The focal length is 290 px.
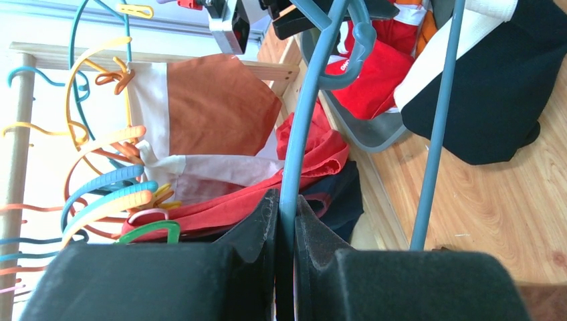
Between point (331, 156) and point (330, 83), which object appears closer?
point (330, 83)

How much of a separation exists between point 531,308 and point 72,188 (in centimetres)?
57.8

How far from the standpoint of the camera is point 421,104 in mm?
354

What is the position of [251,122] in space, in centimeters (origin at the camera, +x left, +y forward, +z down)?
(7.7, 59.5, -8.5)

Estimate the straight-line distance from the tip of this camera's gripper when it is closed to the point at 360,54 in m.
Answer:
0.084

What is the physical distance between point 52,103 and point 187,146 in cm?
25.3

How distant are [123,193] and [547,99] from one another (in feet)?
1.451

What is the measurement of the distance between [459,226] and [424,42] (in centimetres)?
26.1

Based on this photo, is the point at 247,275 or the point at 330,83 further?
the point at 330,83

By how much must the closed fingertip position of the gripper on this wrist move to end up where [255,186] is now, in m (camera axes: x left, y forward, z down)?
(0.044, 0.240, 0.013)

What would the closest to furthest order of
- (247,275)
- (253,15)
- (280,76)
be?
(247,275) → (253,15) → (280,76)

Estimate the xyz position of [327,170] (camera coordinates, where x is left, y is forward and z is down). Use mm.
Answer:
(-58, 425, 11)

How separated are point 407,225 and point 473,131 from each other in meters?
0.207

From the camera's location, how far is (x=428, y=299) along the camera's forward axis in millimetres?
30

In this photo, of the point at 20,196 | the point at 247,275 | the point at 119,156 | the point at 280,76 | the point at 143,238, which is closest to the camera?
the point at 247,275

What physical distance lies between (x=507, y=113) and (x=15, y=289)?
0.624 meters

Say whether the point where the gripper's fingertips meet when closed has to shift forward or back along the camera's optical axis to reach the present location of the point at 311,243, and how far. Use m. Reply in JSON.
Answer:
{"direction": "back", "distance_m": 0.067}

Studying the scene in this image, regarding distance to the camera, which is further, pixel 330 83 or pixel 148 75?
pixel 148 75

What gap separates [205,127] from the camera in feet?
1.894

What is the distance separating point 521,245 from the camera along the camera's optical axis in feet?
1.085

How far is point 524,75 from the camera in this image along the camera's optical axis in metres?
0.282

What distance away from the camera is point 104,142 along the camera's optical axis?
1.064 ft

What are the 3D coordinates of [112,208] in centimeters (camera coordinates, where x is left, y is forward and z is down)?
(18.0, 29.3, 4.6)

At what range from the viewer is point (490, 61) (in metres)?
0.292

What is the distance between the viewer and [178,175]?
0.386 metres

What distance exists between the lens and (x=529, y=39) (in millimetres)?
278

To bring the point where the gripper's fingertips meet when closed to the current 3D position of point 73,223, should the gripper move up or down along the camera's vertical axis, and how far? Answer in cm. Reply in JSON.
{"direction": "down", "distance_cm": 4.8}
